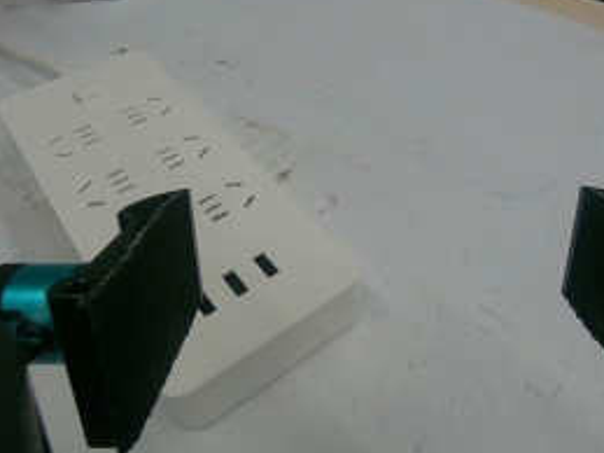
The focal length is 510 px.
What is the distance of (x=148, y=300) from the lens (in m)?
0.091

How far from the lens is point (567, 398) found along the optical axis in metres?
0.185

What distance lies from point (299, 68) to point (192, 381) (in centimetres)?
23.8

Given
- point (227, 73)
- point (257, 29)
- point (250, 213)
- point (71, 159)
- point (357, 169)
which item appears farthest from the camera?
point (257, 29)

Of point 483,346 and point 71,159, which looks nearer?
point 483,346

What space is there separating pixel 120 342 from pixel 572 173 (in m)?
0.257

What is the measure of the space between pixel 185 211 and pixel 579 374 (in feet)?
0.548

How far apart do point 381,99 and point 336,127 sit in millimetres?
39

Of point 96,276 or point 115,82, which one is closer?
point 96,276

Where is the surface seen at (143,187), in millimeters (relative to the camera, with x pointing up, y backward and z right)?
(17, -237, -71)

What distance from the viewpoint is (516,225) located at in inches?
9.57

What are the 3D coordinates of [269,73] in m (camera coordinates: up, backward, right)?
(0.101, -0.344, -0.021)

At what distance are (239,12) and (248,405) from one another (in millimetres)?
315

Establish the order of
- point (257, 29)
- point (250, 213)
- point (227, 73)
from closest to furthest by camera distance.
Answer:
point (250, 213) → point (227, 73) → point (257, 29)

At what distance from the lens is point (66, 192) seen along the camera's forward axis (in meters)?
0.238

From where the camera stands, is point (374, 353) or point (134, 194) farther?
point (134, 194)

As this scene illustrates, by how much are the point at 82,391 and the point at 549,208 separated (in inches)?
9.28

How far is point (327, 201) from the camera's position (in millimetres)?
263

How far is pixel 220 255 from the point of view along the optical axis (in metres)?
0.207

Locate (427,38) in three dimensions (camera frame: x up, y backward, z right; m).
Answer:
(0.134, -0.362, 0.091)

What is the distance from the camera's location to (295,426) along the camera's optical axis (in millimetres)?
188

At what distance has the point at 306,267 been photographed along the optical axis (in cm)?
19.9

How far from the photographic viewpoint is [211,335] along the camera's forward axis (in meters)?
0.183
